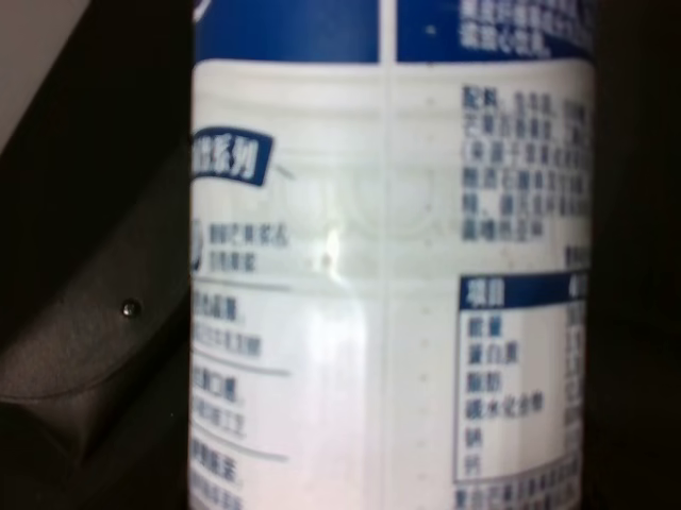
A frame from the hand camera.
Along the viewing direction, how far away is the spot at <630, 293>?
11.4 inches
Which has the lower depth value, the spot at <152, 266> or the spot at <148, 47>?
The spot at <152, 266>
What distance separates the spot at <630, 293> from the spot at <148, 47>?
12.1 inches
